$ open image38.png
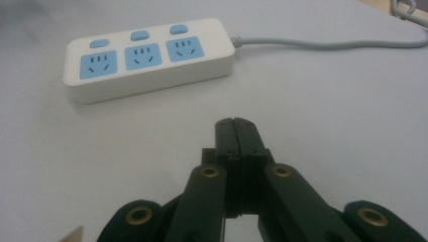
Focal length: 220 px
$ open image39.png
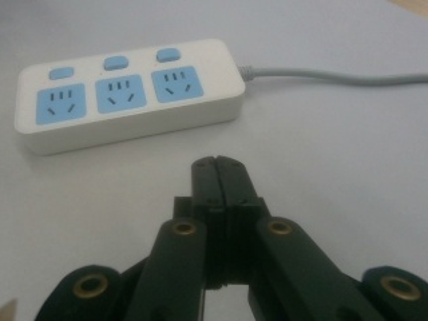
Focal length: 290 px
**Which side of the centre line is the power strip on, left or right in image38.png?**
Left.

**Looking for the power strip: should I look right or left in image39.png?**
Left.

